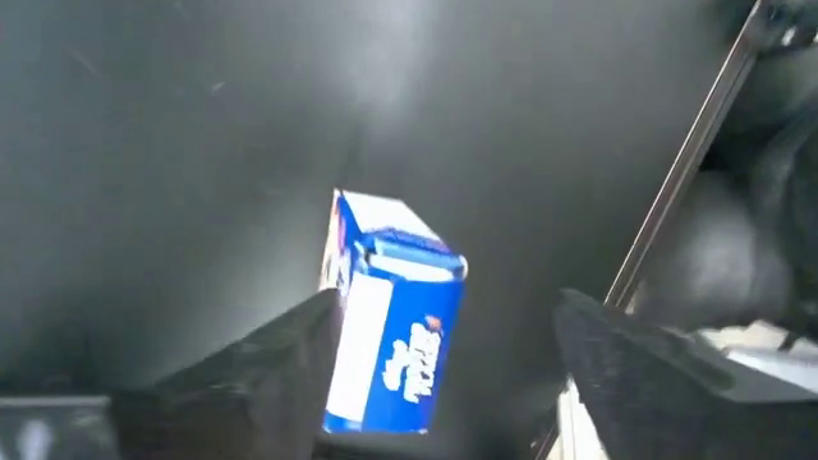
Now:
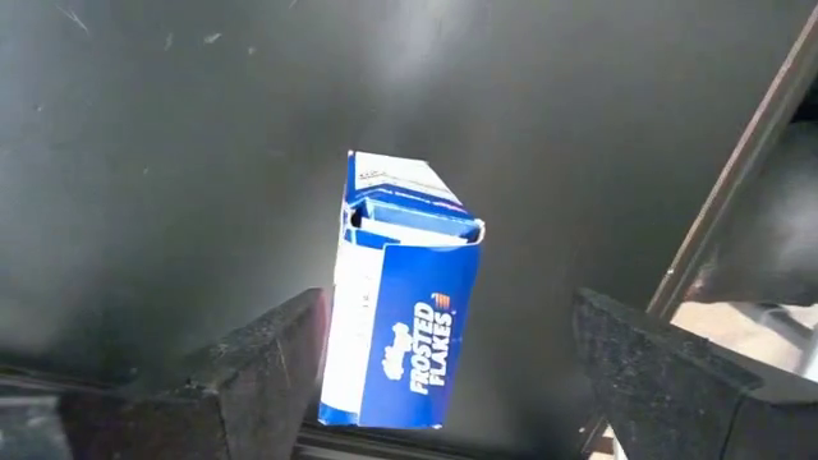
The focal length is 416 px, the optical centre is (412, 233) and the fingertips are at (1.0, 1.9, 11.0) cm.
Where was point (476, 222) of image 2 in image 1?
[460, 260]
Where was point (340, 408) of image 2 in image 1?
[344, 416]
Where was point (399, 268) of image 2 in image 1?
[403, 296]
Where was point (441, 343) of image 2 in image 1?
[431, 358]
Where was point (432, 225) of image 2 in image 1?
[425, 260]
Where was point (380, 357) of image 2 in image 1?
[382, 369]
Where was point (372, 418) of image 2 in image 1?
[373, 424]
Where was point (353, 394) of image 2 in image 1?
[357, 402]
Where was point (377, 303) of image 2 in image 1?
[384, 325]
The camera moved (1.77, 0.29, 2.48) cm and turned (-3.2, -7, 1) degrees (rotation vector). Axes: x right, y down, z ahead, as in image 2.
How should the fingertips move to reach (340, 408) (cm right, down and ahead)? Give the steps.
Match in image 1: (344, 416)
Lens distortion: small
Corrected for the turn = (344, 416) rotated by (3.2, 7, -1) degrees = (399, 388)
Parallax in x = 399 − 340 = 59 px
Pixels from centre = 399 − 412 = -13 px
Depth = (focal length × move right − pixels from centre × move ahead) ÷ parallax = (416 × 1.77 − (-13) × 2.48) ÷ 59 = (736.32 − (-32.24)) ÷ 59 = 768.56 ÷ 59 = 13.0 cm
Right of the camera = (x − centre x) × depth ÷ focal length = (340 − 412) × 13.0 ÷ 416 = -2.2 cm
Down from the camera = (y − centre y) × depth ÷ focal length = (408 − 233) × 13.0 ÷ 416 = 5.5 cm
Offset = (right, down, depth) − fingertips = (-2.2, 5.5, 13.0) − (1.0, 1.9, 11.0) = (-3.2, 3.6, 2.0) cm
Is that point where the fingertips would close? no
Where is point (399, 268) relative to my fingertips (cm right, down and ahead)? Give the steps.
Match in image 1: (403, 296)
Lens distortion: small
Corrected for the turn = (403, 296) rotated by (3.2, 7, -1) degrees = (455, 272)
Parallax in x = 455 − 399 = 56 px
Pixels from centre = 455 − 412 = 43 px
Depth = (focal length × move right − pixels from centre × move ahead) ÷ parallax = (416 × 1.77 − 43 × 2.48) ÷ 56 = (736.32 − 106.64) ÷ 56 = 629.68 ÷ 56 = 11.2 cm
Right of the camera = (x − centre x) × depth ÷ focal length = (399 − 412) × 11.2 ÷ 416 = -0.3 cm
Down from the camera = (y − centre y) × depth ÷ focal length = (268 − 233) × 11.2 ÷ 416 = 0.9 cm
Offset = (right, down, depth) − fingertips = (-0.3, 0.9, 11.2) − (1.0, 1.9, 11.0) = (-1.3, -1.0, 0.2) cm
Is that point where the fingertips would close? maybe
